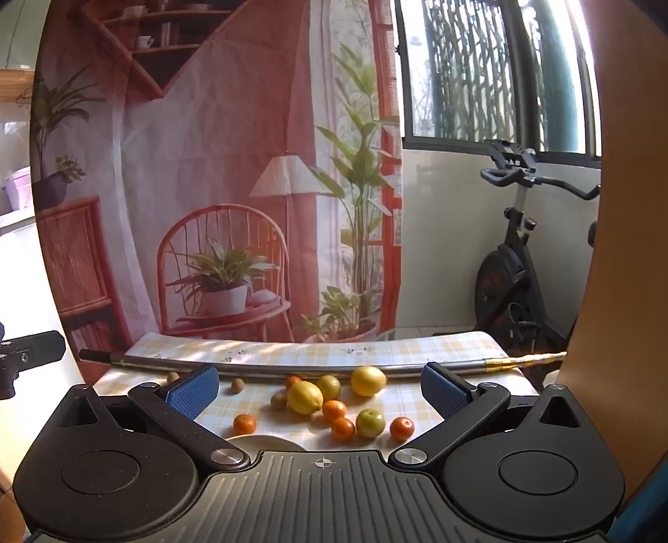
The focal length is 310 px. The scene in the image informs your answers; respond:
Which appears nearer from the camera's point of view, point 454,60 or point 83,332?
point 83,332

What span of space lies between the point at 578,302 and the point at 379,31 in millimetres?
1342

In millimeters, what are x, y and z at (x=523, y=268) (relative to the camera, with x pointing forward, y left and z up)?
(1068, -822, 94)

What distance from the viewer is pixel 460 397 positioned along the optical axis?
0.299 ft

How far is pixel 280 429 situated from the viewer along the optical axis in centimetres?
47.8

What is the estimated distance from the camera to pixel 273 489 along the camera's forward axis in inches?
1.92

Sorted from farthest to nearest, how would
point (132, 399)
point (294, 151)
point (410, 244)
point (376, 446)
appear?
point (410, 244), point (294, 151), point (376, 446), point (132, 399)

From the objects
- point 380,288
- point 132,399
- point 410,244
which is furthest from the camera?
point 410,244

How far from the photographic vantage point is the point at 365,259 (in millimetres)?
1150

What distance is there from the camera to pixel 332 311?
3.792ft

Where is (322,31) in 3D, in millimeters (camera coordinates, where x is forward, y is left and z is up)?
(772, -5, 869)

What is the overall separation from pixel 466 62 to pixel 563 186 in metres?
0.931

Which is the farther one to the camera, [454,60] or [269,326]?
[454,60]

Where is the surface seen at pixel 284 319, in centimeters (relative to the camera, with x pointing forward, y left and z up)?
(105.8, 12.5, -9.3)

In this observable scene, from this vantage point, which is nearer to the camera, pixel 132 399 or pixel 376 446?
pixel 132 399

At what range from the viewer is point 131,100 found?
0.594 m

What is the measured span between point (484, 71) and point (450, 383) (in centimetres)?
196.2

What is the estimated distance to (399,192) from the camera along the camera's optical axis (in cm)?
114.3

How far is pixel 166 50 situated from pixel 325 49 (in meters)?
0.512

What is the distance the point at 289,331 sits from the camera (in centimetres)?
108.4

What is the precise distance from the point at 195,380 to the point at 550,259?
1543 millimetres

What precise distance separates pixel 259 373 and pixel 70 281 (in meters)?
0.593

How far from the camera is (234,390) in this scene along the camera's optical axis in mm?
563
